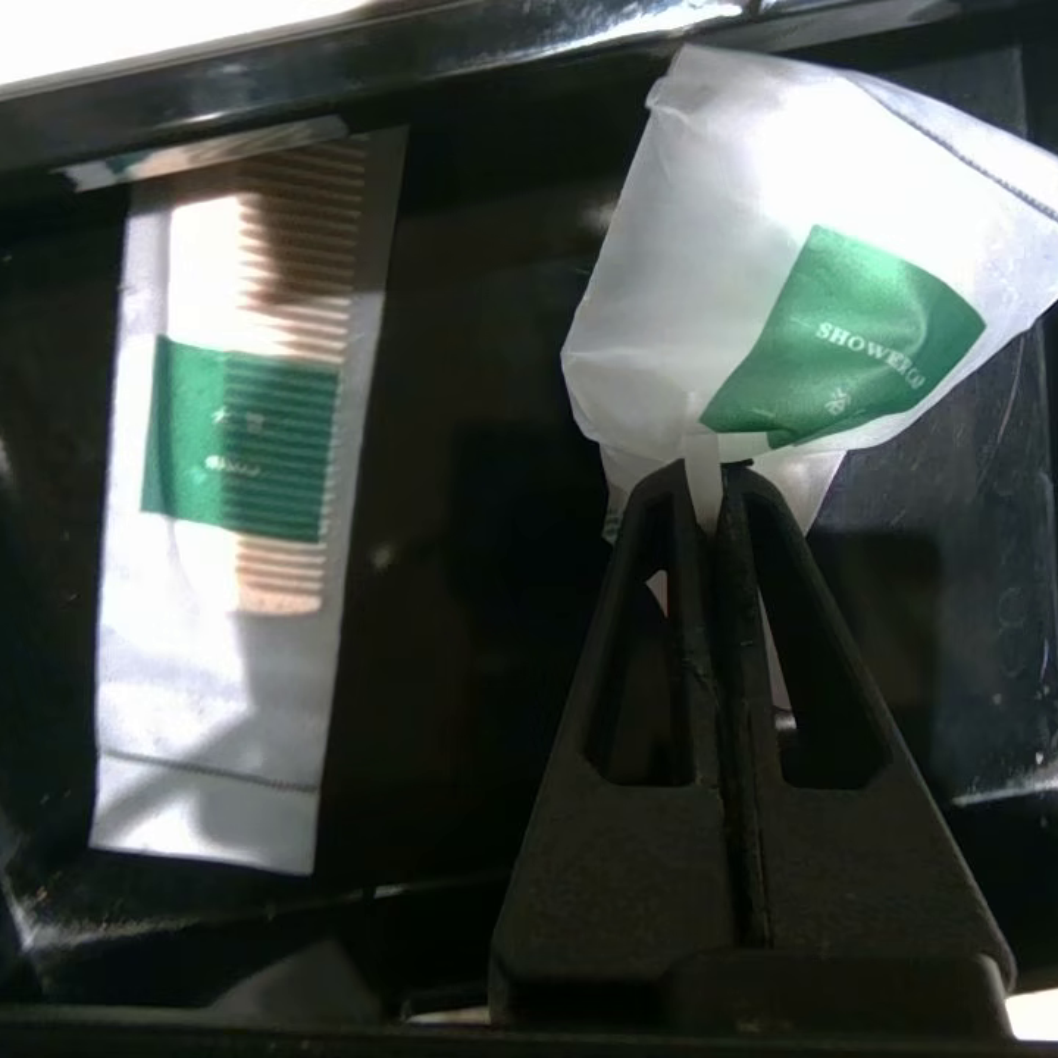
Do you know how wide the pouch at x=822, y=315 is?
4.7 centimetres
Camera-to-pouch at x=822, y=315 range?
10.8 centimetres
